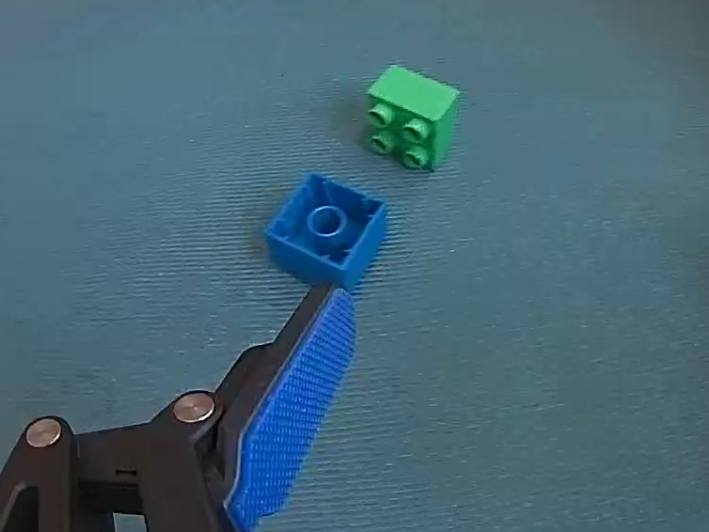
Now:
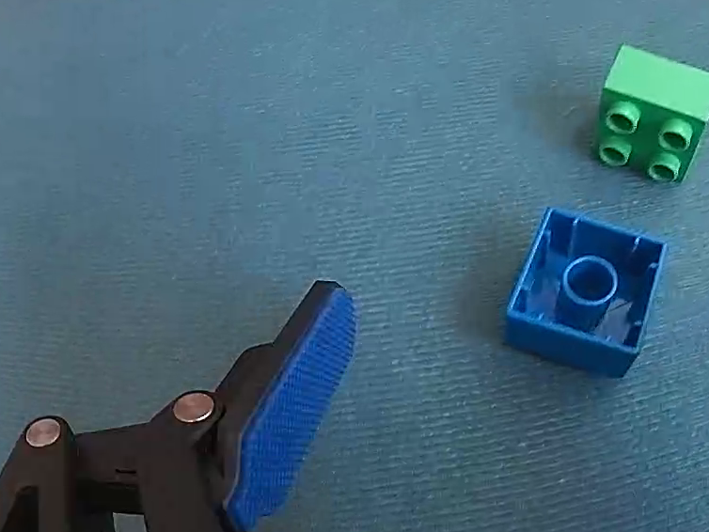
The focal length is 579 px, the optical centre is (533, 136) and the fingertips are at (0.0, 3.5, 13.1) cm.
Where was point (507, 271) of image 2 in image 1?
[277, 211]
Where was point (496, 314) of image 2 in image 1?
[264, 237]
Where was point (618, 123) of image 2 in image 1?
[377, 120]
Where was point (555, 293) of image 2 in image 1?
[301, 226]
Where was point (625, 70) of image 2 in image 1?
[386, 81]
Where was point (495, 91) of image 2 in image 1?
[316, 96]
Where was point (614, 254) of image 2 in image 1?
[349, 207]
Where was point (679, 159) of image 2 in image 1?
[425, 150]
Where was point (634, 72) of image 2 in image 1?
[392, 83]
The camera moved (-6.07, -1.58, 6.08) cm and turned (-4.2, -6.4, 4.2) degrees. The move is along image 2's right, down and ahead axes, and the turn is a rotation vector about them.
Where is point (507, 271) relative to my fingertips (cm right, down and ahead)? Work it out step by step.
In image 1: (277, 211)
Lens distortion: too large to triangulate
Depth by eye ~ 15.6 cm
Right of the camera = (x - centre x) * depth / focal length = (507 - 533) * 15.6 / 579 = -0.7 cm
Down from the camera = (y - centre y) * depth / focal length = (271 - 136) * 15.6 / 579 = 3.6 cm
From the fingertips = (right, down, depth) - fingertips = (-0.7, 3.6, 15.6) - (0.0, 3.5, 13.1) = (-0.7, 0.1, 2.5) cm
Between the fingers? no
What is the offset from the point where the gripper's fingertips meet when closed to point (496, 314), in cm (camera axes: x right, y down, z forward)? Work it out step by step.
In image 1: (264, 237)
Lens distortion: too large to triangulate
Depth by eye ~ 14.7 cm
Right of the camera ~ -1.0 cm
Down from the camera ~ 4.7 cm
From the fingertips = (right, down, depth) - fingertips = (-1.0, 4.7, 14.7) - (0.0, 3.5, 13.1) = (-1.0, 1.2, 1.6) cm
Between the fingers? maybe
